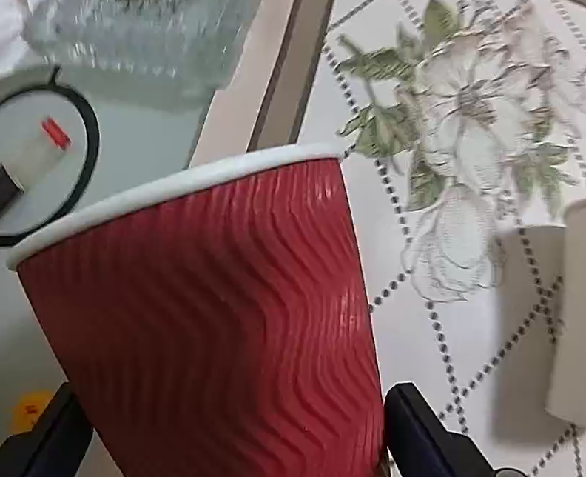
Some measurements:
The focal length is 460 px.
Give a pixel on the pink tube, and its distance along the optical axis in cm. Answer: no pink tube in this image
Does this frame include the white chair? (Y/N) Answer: N
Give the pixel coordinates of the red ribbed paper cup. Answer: [211, 348]
